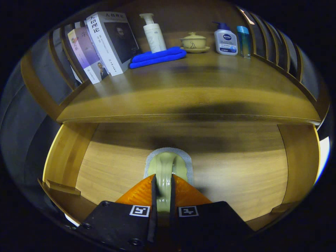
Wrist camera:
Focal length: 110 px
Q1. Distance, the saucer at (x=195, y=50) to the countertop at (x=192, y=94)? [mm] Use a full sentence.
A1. The actual distance between the saucer at (x=195, y=50) and the countertop at (x=192, y=94) is close to 227 mm.

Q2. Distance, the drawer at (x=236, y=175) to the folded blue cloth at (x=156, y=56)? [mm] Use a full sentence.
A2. The actual distance between the drawer at (x=236, y=175) and the folded blue cloth at (x=156, y=56) is close to 310 mm.

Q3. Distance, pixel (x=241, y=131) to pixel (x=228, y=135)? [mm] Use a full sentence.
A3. The actual distance between pixel (x=241, y=131) and pixel (x=228, y=135) is close to 32 mm.

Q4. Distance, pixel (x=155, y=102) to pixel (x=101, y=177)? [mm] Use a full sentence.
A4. The actual distance between pixel (x=155, y=102) and pixel (x=101, y=177) is close to 214 mm.

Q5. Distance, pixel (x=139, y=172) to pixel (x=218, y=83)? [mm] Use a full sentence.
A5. The actual distance between pixel (x=139, y=172) and pixel (x=218, y=83) is close to 206 mm.

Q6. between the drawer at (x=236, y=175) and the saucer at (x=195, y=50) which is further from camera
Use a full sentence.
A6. From the camera's viewpoint, the farther of the drawer at (x=236, y=175) and the saucer at (x=195, y=50) is the saucer.

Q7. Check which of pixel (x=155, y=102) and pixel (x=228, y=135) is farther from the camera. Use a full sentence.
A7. Checking pixel (x=155, y=102) against pixel (x=228, y=135), the farther from the camera turns out to be pixel (x=228, y=135).

